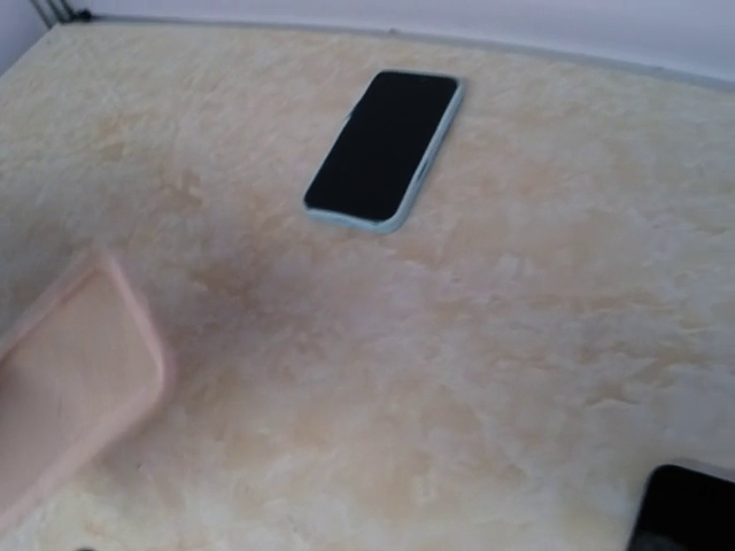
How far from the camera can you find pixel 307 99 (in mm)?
483

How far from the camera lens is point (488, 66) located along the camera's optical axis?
45.6 centimetres

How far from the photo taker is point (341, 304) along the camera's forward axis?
1.178 feet

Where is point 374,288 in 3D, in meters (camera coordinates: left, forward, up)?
(-0.008, 0.360, -0.008)

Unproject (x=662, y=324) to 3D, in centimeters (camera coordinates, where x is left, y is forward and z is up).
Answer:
(-16.6, 30.3, -2.7)

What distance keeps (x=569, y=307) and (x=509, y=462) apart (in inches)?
3.79

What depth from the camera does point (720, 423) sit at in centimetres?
26.6

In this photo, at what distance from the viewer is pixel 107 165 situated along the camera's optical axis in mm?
501

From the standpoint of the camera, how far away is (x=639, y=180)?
0.36m

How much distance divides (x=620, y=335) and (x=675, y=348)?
0.03m

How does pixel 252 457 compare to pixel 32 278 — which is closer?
pixel 252 457

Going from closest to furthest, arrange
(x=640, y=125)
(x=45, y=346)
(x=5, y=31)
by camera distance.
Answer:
1. (x=45, y=346)
2. (x=640, y=125)
3. (x=5, y=31)

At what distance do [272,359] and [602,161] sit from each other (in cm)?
25.2

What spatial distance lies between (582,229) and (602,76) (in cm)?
15.3

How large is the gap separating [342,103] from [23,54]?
1.751ft

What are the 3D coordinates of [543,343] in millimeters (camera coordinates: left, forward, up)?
(-100, 314, -37)

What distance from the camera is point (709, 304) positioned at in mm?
302

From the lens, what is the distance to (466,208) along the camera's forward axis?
37.9 centimetres

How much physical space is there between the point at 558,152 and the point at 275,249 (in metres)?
0.21

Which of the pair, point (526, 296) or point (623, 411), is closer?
point (623, 411)

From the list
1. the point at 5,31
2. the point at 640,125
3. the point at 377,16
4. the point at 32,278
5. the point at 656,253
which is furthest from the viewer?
the point at 5,31

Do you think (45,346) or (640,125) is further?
(640,125)

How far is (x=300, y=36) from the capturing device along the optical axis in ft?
1.78
